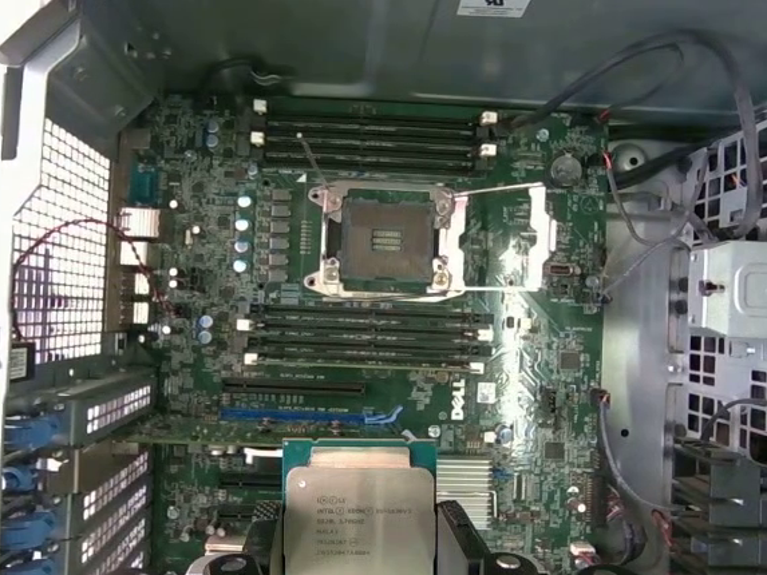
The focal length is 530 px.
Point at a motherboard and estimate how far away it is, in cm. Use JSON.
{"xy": [378, 270], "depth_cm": 33.9}
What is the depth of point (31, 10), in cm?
19.4
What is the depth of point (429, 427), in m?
0.339
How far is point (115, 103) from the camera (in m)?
0.266
